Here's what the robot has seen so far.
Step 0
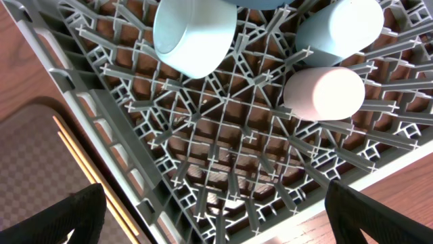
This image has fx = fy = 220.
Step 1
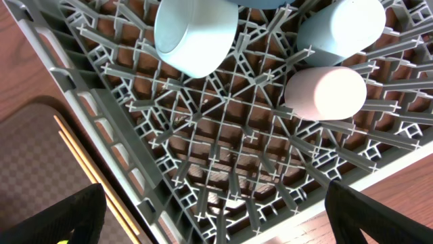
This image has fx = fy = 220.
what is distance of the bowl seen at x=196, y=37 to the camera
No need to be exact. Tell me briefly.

229 millimeters from the camera.

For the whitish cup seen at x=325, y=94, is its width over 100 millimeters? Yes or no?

No

